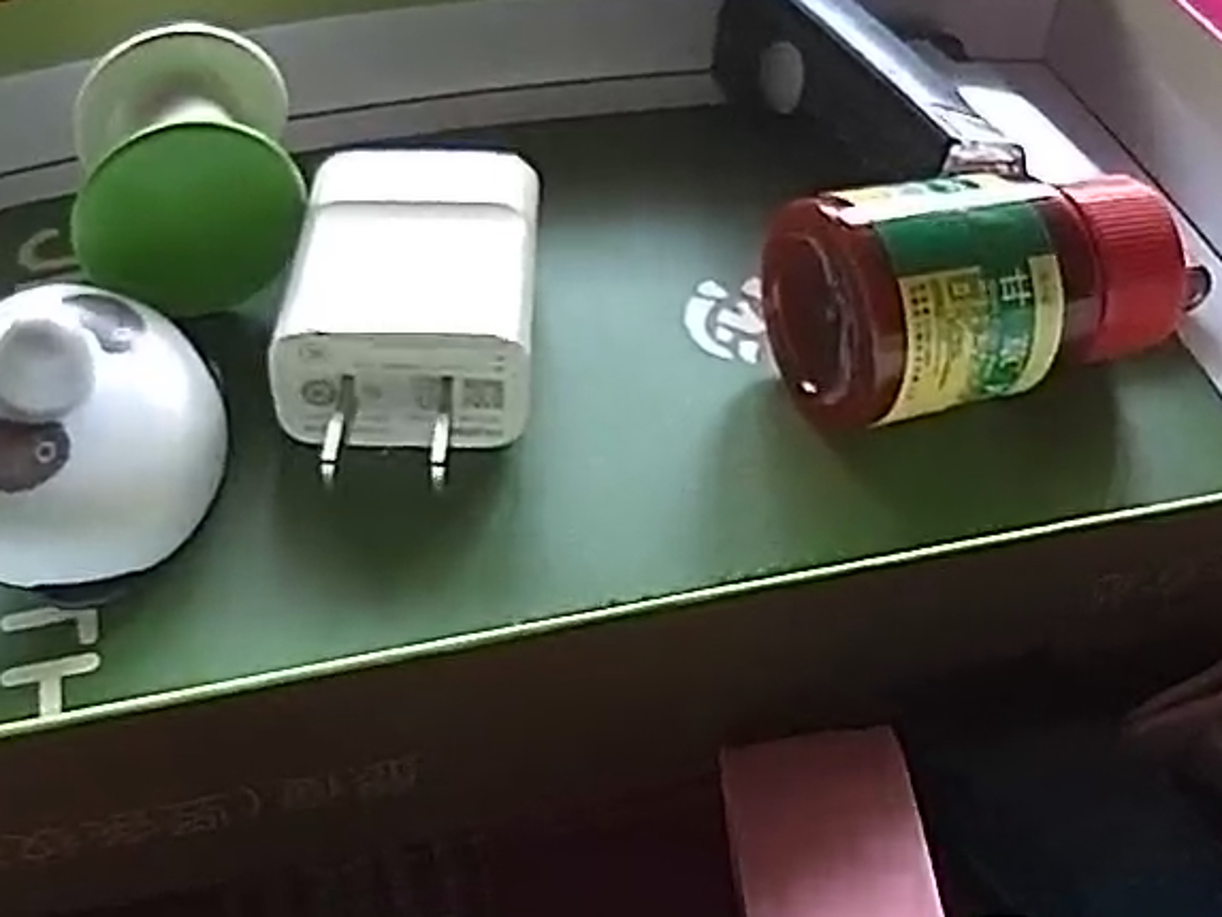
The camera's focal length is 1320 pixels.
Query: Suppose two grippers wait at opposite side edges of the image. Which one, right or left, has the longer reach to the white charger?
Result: Right
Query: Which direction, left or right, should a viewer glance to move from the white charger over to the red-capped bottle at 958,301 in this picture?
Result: Right
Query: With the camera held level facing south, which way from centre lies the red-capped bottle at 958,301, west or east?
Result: West
